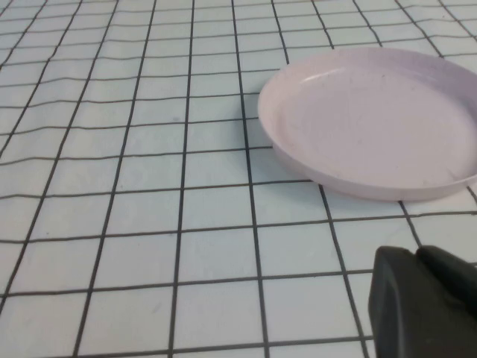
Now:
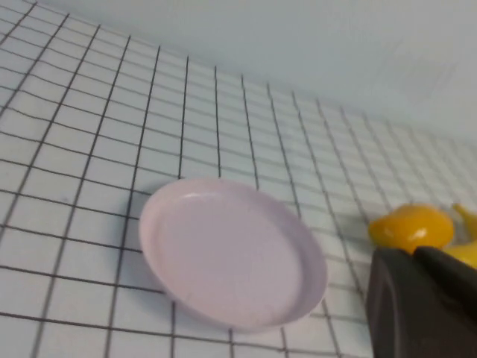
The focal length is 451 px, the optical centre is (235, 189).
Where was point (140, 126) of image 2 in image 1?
[232, 35]
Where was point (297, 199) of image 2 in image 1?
[440, 52]
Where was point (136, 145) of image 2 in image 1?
[233, 52]
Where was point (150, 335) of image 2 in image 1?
[304, 223]
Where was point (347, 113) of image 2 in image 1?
out of view
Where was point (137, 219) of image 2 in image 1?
[256, 118]
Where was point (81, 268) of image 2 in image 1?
[210, 177]
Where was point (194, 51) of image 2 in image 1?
out of view
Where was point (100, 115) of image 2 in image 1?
[188, 38]
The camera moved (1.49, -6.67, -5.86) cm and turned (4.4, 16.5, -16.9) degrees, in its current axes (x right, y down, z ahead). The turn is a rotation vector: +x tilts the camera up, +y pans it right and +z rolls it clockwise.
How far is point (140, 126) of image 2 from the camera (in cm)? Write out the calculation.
Same point in image 1: (232, 35)
Lens distortion: small
Corrected for the turn = (232, 35) rotated by (-4.4, -16.5, 16.9) degrees = (143, 55)
Shift in y = 55 - 126 = -71 px
Pixels from centre = 55 - 189 = -134 px
Depth = (focal length * move down - pixels from centre * move ahead) / shift = (451 * (-6.67) - (-134) * (-5.86)) / (-71) = (-3008.17 - 785.24) / (-71) = -3793.41 / (-71) = 53.4 cm
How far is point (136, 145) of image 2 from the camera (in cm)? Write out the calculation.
Same point in image 1: (233, 52)
Lens distortion: small
Corrected for the turn = (233, 52) rotated by (-4.4, -16.5, 16.9) degrees = (139, 71)
Shift in y = 71 - 145 = -74 px
Pixels from centre = 71 - 189 = -118 px
Depth = (focal length * move down - pixels from centre * move ahead) / shift = (451 * (-6.67) - (-118) * (-5.86)) / (-74) = (-3008.17 - 691.48) / (-74) = -3699.65 / (-74) = 50.0 cm
